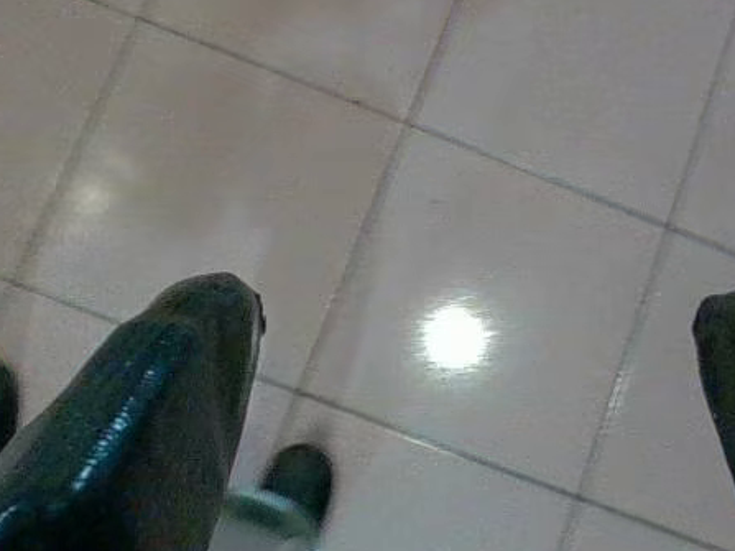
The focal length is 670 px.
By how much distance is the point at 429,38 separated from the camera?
2.351ft

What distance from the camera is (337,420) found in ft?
2.10

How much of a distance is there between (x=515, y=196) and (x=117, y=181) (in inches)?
15.62

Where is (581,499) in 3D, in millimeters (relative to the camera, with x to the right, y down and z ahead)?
(207, 217, 626)

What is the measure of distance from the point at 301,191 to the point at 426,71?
0.606 ft

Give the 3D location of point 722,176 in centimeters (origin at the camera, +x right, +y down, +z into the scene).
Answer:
(38.3, -10.7, 69.5)

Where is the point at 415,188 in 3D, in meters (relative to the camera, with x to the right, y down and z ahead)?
(0.050, -0.089, 0.685)

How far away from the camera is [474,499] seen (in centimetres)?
62.5

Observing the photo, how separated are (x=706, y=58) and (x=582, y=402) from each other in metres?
0.41

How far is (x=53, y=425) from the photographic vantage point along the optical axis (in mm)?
64

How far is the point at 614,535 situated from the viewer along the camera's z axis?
618 mm

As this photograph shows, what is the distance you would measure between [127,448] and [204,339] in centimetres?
1.7

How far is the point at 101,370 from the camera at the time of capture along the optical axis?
6.9 cm

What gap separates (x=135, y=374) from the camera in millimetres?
69

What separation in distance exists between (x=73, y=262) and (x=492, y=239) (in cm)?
40.8

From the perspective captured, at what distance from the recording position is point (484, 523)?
0.62 metres

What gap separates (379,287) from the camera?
66.5cm

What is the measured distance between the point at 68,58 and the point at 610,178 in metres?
0.57
